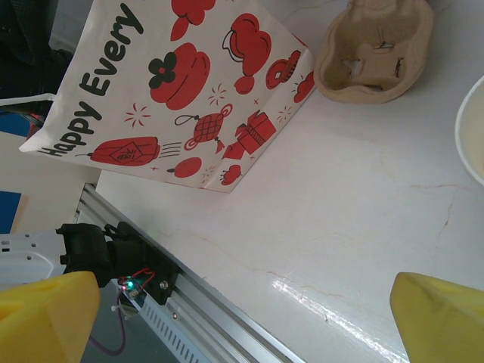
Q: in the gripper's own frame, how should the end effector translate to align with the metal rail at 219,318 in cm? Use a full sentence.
Along its own axes, the gripper should go toward the metal rail at 219,318 by 3.2 cm left and 28.0 cm down.
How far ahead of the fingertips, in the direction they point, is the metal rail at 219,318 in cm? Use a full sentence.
To be level with the metal rail at 219,318, the gripper must still advance 21.1 cm.
